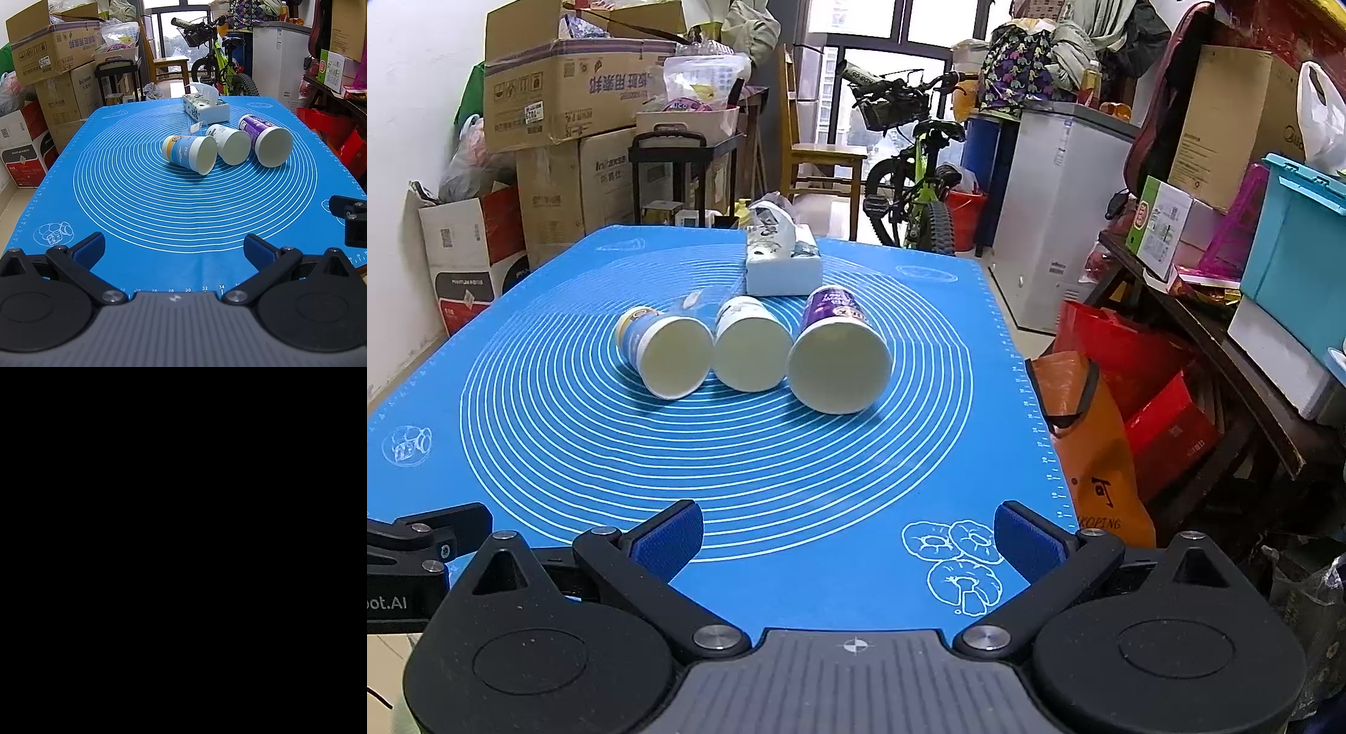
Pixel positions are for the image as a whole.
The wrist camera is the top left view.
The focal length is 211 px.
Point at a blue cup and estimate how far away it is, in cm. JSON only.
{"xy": [189, 154], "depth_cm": 34.3}
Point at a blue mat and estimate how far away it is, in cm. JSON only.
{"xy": [147, 215], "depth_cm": 31.5}
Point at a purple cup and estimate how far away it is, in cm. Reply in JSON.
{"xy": [266, 144], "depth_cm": 34.4}
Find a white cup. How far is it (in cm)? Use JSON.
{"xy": [229, 144], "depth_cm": 35.9}
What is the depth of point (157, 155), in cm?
43.8
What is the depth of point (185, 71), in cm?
181.7
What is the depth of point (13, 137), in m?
0.884
